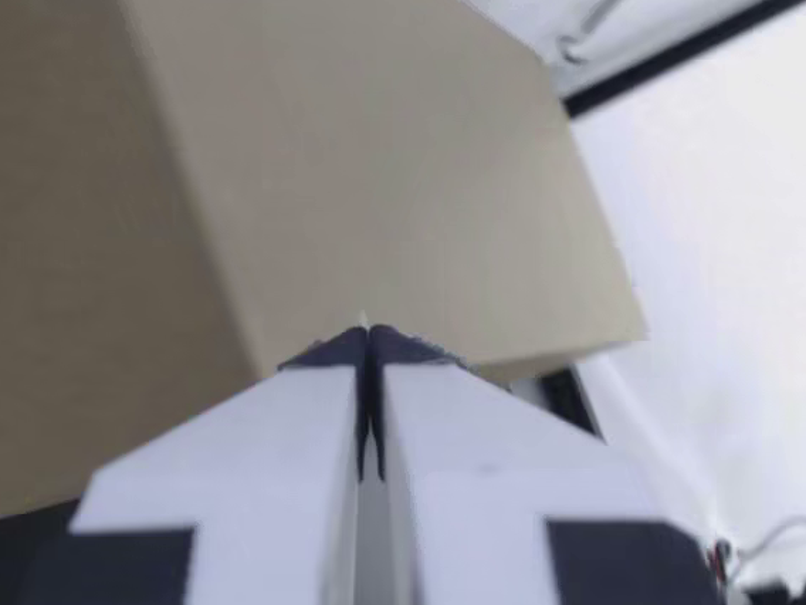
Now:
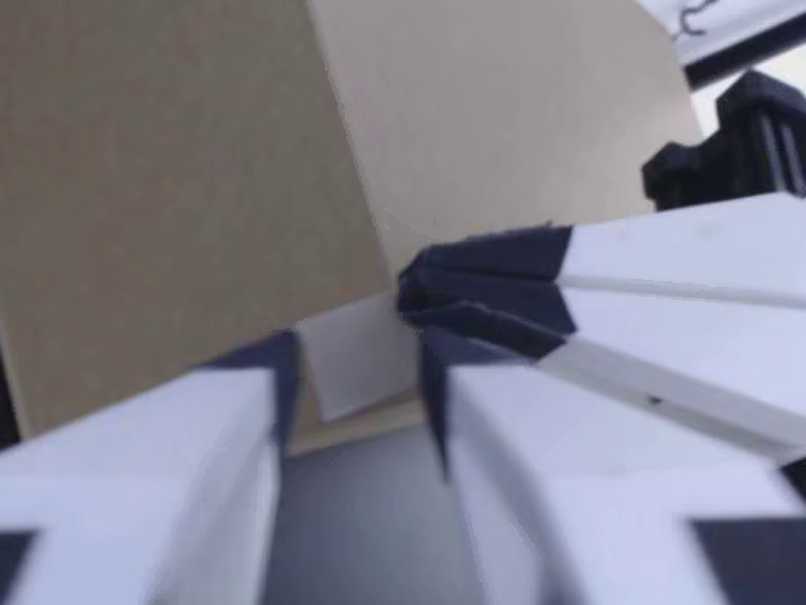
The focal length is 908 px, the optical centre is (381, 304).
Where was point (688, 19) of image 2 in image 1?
[568, 48]
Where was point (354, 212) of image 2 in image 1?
[187, 235]
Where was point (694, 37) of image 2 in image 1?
[574, 65]
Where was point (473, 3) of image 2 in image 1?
[322, 40]
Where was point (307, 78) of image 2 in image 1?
[142, 114]
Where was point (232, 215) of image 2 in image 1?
[79, 241]
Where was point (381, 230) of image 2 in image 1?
[212, 251]
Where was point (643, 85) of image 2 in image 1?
[512, 112]
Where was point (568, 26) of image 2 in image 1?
[428, 58]
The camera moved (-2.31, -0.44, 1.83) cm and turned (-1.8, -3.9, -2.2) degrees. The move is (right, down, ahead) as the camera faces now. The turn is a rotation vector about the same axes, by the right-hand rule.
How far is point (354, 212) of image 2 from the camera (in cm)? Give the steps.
Same point in image 1: (187, 235)
Lens distortion: small
Corrected for the turn = (187, 235) rotated by (1.8, 3.9, 2.2) degrees = (254, 201)
Parallax in x = 254 − 354 = -100 px
Pixels from centre = 254 − 381 = -127 px
Depth = (focal length × move right − pixels from centre × move ahead) ÷ parallax = (908 × (-2.31) − (-127) × 1.83) ÷ (-100) = (-2097.48 − (-232.41)) ÷ (-100) = -1865.07 ÷ (-100) = 18.7 cm
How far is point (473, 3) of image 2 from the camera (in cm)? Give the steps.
Same point in image 1: (322, 40)
Lens distortion: small
Corrected for the turn = (322, 40) rotated by (1.8, 3.9, 2.2) degrees = (394, 8)
Parallax in x = 394 − 473 = -79 px
Pixels from centre = 394 − 381 = 13 px
Depth = (focal length × move right − pixels from centre × move ahead) ÷ parallax = (908 × (-2.31) − 13 × 1.83) ÷ (-79) = (-2097.48 − 23.79) ÷ (-79) = -2121.27 ÷ (-79) = 26.9 cm
